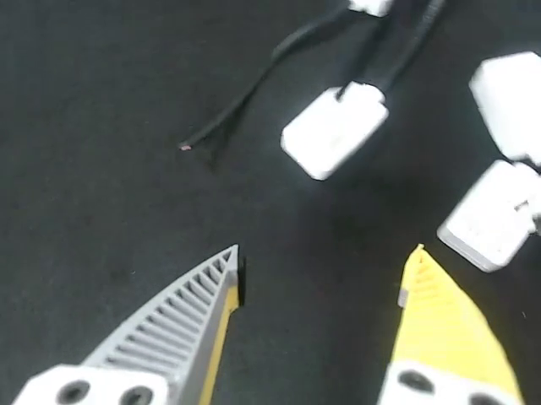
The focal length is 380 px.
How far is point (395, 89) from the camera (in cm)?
20.2
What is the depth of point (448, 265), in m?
0.189
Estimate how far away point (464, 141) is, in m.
0.198
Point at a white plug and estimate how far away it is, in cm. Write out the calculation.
Location: (327, 132)
Opposite edges: (296, 161), (376, 88)
Size in the image = √((376 - 296)² + (161 - 88)²) = 108 px
Actual size ≈ 5.4 cm
Depth = focal length · actual size / size in the image = 380 · 5.4 / 108 = 19.0 cm
